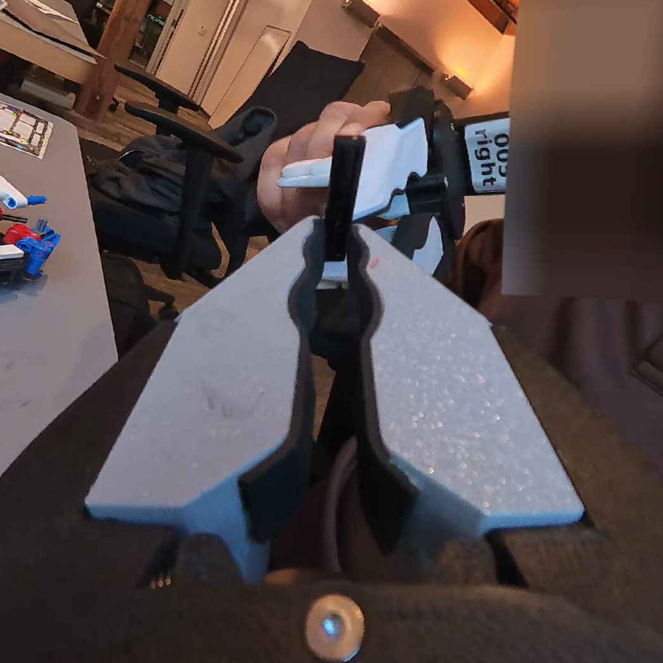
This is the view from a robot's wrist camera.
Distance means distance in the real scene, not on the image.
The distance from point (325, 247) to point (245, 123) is 1166 millimeters.
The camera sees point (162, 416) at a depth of 79 millimeters.
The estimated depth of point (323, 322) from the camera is 409 millimeters.
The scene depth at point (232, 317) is 97 millimeters.
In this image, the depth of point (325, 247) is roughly 136 millimeters.
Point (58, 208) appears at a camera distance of 397 millimeters.
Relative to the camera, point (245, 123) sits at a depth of 1174 millimeters.
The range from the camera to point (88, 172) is 1175 millimeters.
